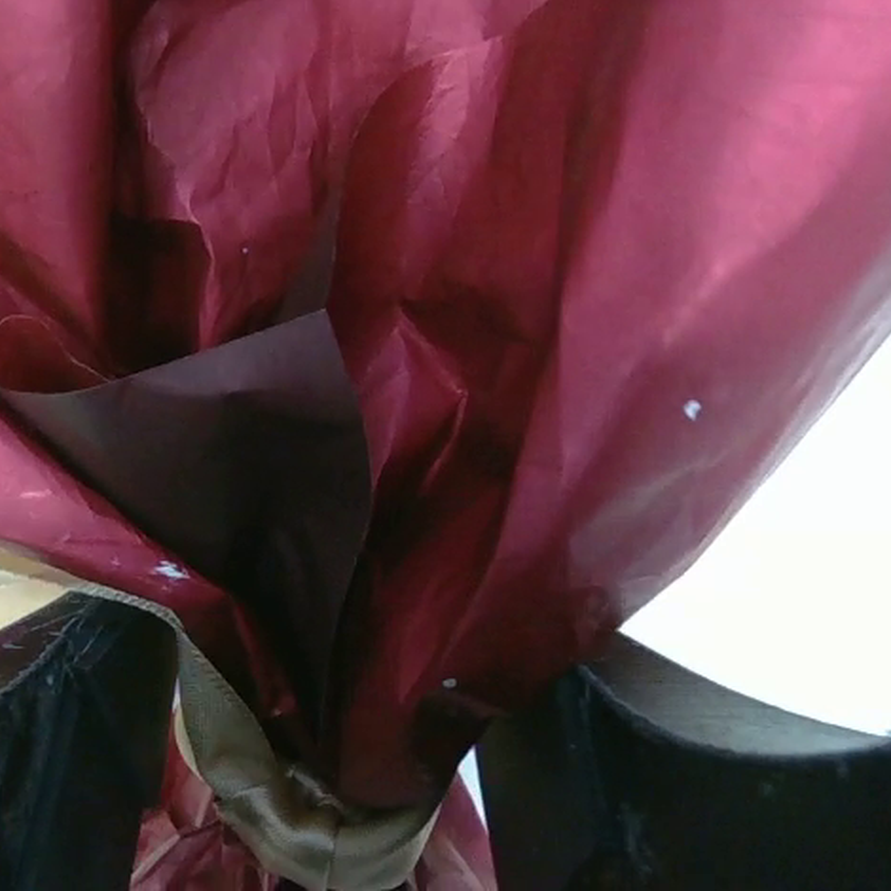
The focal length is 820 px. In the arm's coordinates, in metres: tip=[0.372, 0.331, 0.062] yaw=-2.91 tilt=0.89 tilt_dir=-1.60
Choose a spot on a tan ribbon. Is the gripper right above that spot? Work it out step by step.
Tan ribbon: at (327, 844)
Spot straight below the gripper: (314, 554)
Offset right in the image: about -0.010 m
Offset up in the image: about -0.033 m
Image right, in the arm's axes = (cos(yaw), sin(yaw)) = (cos(-2.91), sin(-2.91)) = (-0.973, -0.230)
Image up, in the arm's axes = (-sin(yaw), cos(yaw)) = (0.230, -0.973)
Move = offset right * image right + offset up * image up = -0.010 * (-0.973, -0.230) + (-0.033) * (0.230, -0.973) = (0.002, 0.034) m
New position = tip + move = (0.372, 0.331) + (0.002, 0.034) = (0.374, 0.365) m
Length of the move = sqrt(0.002^2 + 0.034^2) = 0.034 m
Lined up (within 0.02 m)? 0.034 >= 0.02, so no
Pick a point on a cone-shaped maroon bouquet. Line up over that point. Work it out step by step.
Cone-shaped maroon bouquet: at (192, 266)
Spot straight below the gripper: (314, 554)
Offset right in the image: about -0.028 m
Offset up in the image: about 0.045 m
Image right, in the arm's axes = (cos(yaw), sin(yaw)) = (cos(-2.91), sin(-2.91)) = (-0.973, -0.230)
Image up, in the arm's axes = (-sin(yaw), cos(yaw)) = (0.230, -0.973)
Move = offset right * image right + offset up * image up = -0.028 * (-0.973, -0.230) + 0.045 * (0.230, -0.973) = (0.038, -0.037) m
New position = tip + move = (0.372, 0.331) + (0.038, -0.037) = (0.410, 0.294) m
Length of the move = sqrt(0.038^2 + (-0.037)^2) = 0.053 m
Already lined up (within 0.02 m)? 0.053 >= 0.02, so no
